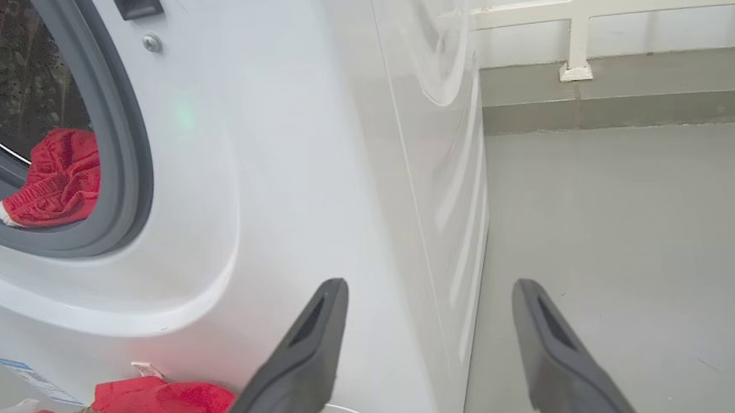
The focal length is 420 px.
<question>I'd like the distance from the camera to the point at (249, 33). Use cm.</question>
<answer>18.1</answer>
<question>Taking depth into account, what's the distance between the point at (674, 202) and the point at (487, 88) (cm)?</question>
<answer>55.0</answer>
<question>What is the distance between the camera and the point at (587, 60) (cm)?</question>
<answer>109.0</answer>
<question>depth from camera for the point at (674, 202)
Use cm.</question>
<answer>67.6</answer>
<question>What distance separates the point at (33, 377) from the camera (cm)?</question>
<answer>56.6</answer>
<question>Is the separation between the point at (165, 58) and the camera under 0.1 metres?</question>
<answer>no</answer>
